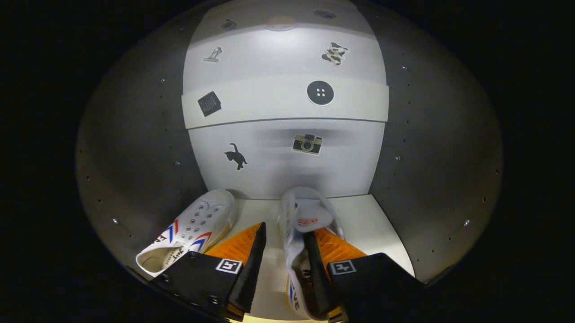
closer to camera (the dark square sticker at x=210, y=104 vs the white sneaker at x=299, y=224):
white sneaker
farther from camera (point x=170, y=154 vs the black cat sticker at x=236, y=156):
black cat sticker at x=236, y=156
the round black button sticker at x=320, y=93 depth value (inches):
7.3
